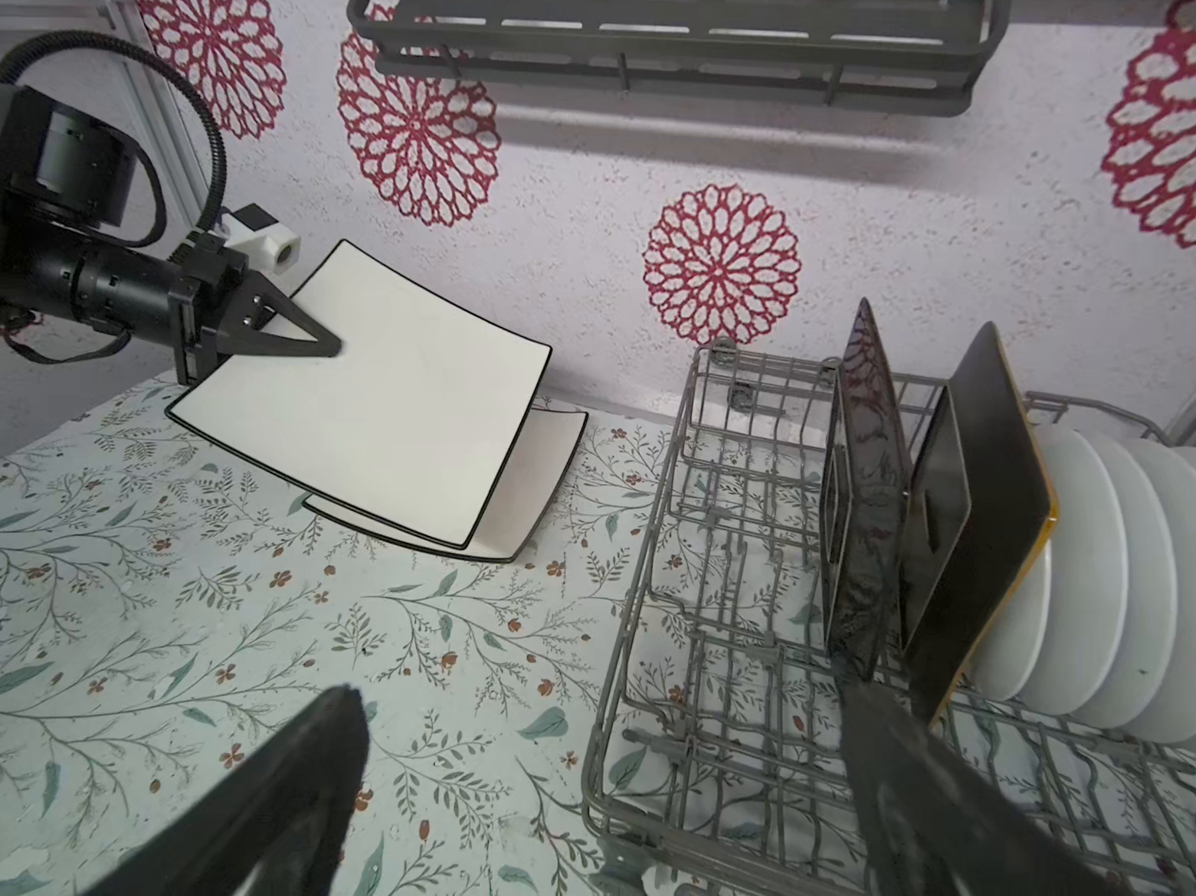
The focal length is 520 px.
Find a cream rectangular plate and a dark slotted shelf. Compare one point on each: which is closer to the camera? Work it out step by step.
Cream rectangular plate: pixel (368, 377), depth ≈ 43.5 cm
Dark slotted shelf: pixel (671, 40), depth ≈ 35.4 cm
Comparison: 35.4 < 43.5
Closer to the camera: dark slotted shelf
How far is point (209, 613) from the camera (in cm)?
41.8
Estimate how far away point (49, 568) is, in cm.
44.7
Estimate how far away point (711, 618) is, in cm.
42.3
